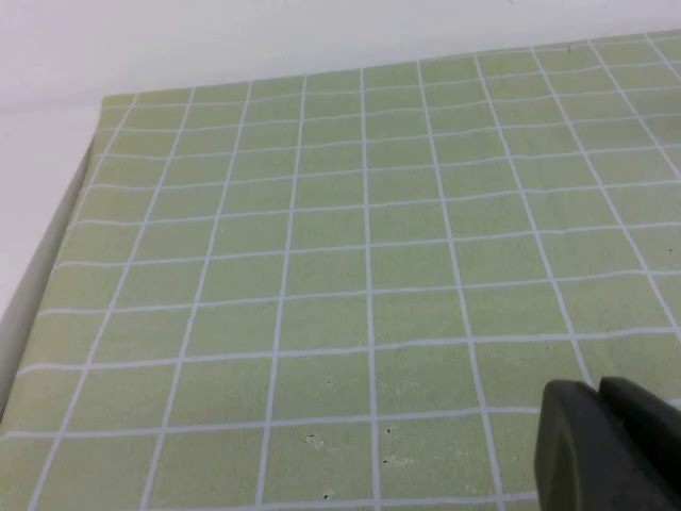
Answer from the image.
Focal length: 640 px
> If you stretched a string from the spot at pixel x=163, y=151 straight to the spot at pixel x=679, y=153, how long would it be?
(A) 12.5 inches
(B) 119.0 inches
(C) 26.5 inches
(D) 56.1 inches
(A) 12.5 inches
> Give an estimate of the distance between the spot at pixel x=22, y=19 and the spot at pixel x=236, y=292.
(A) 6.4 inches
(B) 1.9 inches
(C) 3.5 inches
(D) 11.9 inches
(D) 11.9 inches
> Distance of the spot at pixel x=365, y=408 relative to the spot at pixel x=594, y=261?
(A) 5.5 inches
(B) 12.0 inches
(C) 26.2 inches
(A) 5.5 inches
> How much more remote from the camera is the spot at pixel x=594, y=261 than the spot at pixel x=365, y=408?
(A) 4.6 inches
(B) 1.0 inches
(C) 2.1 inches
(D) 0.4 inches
(C) 2.1 inches
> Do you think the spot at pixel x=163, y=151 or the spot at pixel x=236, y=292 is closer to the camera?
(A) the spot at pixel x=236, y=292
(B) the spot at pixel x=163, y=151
(A) the spot at pixel x=236, y=292
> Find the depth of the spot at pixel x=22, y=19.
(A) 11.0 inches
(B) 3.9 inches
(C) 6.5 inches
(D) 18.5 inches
(D) 18.5 inches
